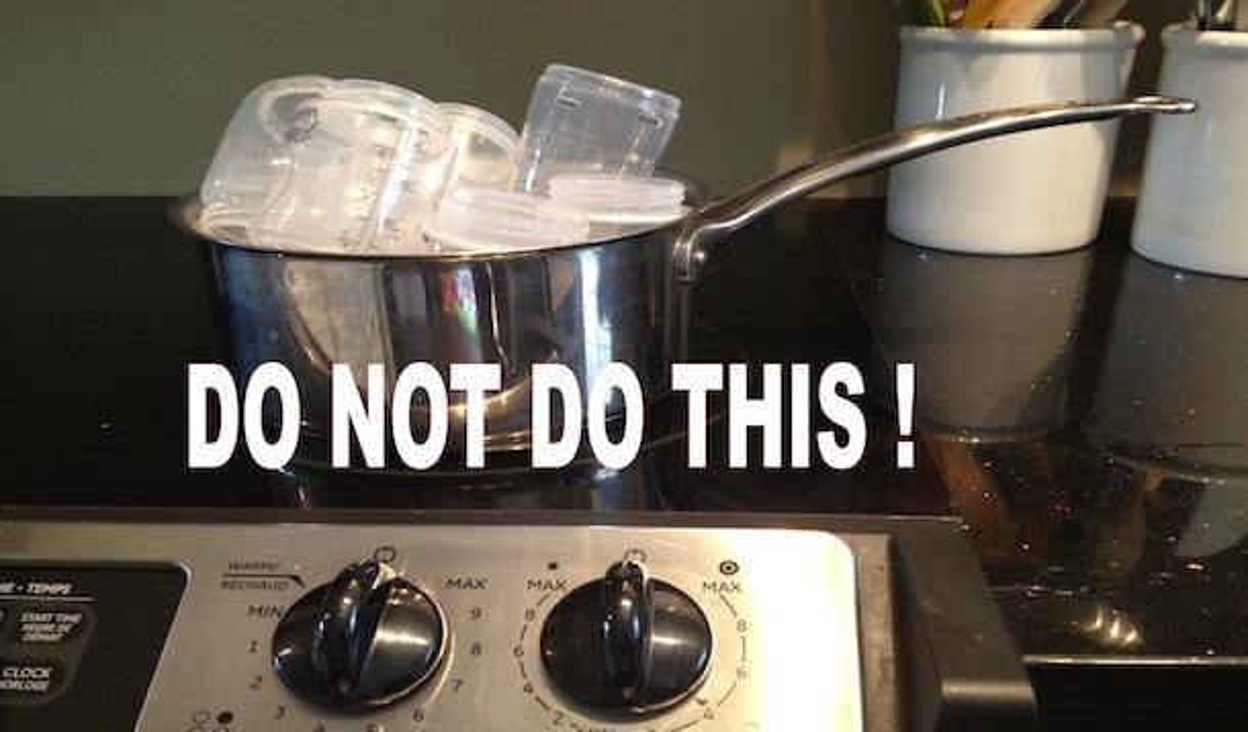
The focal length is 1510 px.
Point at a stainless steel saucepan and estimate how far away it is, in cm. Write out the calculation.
Position in the image: (541, 287)
Opposite edges: (238, 360), (1187, 107)
Size in pixels = sqrt((1187 - 238)^2 + (360 - 107)^2) = 982 px
Real size ≈ 39.1 cm
Distance = focal length * real size / size in pixels = 1510 * 39.1 / 982 = 60.1 cm
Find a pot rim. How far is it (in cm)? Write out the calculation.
Position in the image: (1023, 37)
Opposite edges: (899, 37), (1142, 37)
Size in pixels = 1142 - 899 = 243 px
Real size ≈ 13.6 cm
Distance = focal length * real size / size in pixels = 1510 * 13.6 / 243 = 84.5 cm
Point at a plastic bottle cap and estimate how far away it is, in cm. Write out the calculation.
Position in the image: (504, 221)
Opposite edges: (430, 221), (588, 223)
Size in pixels = sqrt((588 - 430)^2 + (223 - 221)^2) = 158 px
Real size ≈ 6.3 cm
Distance = focal length * real size / size in pixels = 1510 * 6.3 / 158 = 60.2 cm
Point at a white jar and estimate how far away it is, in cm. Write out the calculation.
Position in the image: (1009, 166)
Opposite edges: (938, 248), (1077, 31)
Size in pixels = sqrt((1077 - 938)^2 + (248 - 31)^2) = 258 px
Real size ≈ 14.9 cm
Distance = focal length * real size / size in pixels = 1510 * 14.9 / 258 = 87.2 cm
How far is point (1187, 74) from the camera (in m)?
0.837
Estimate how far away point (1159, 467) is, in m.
0.606
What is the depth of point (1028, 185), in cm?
87.6
